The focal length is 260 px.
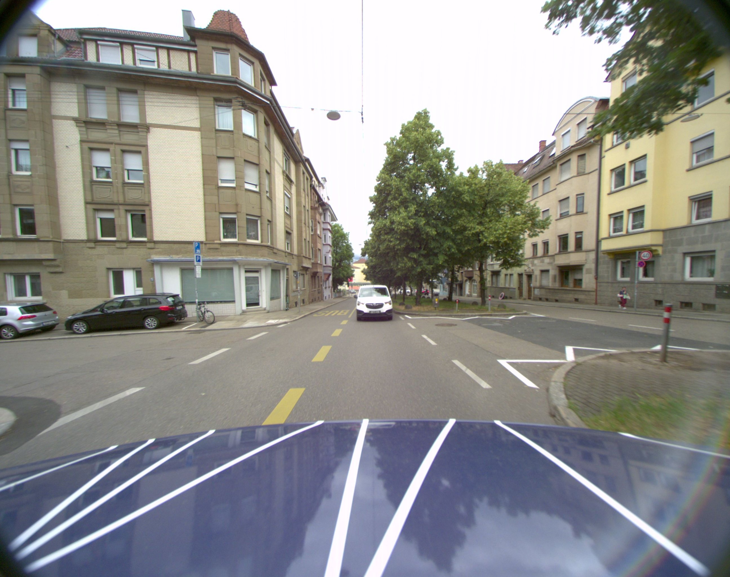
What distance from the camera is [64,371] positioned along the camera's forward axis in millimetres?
6417

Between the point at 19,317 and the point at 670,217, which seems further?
the point at 670,217

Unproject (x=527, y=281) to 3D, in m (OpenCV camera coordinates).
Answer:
(18.73, -1.11, 29.73)

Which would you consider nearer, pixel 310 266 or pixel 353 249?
pixel 310 266

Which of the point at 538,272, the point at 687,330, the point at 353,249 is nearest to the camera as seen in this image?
the point at 687,330

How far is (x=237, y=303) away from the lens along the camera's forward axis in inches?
610

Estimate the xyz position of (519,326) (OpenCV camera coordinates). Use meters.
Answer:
(6.49, 1.48, 10.89)

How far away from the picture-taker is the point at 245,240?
15375mm

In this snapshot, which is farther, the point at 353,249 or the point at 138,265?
the point at 353,249

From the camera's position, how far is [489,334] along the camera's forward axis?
30.4ft

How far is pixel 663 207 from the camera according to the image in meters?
15.9

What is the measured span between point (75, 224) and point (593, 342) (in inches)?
938

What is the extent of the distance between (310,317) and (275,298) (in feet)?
12.2

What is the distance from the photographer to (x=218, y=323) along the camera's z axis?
45.2 ft

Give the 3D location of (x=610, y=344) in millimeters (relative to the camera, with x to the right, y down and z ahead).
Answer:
(6965, 1506, 7311)

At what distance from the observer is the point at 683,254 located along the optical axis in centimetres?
1495

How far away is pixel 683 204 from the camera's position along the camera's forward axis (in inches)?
589

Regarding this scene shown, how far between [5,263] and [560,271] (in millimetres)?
38988

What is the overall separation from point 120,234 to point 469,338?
1861 cm

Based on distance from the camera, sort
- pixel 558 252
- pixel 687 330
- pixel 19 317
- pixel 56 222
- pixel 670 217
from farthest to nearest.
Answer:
pixel 558 252 > pixel 670 217 > pixel 56 222 > pixel 19 317 > pixel 687 330

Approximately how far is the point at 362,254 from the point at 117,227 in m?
26.7

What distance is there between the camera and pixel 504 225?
1450 centimetres

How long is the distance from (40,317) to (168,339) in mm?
6586
